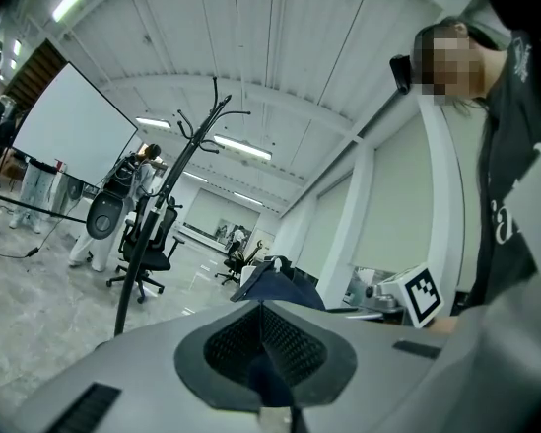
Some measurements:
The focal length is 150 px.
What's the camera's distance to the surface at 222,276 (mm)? About 3256 millimetres from the camera.
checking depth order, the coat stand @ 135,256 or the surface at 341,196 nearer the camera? Pretty sure it's the coat stand @ 135,256.
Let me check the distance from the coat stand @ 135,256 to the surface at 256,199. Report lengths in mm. Best guess: 4143 millimetres.
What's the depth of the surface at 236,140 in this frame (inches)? Looks like 102 inches.
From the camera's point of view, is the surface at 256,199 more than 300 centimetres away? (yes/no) yes
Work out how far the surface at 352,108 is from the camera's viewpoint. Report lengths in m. Close to 1.55 metres.
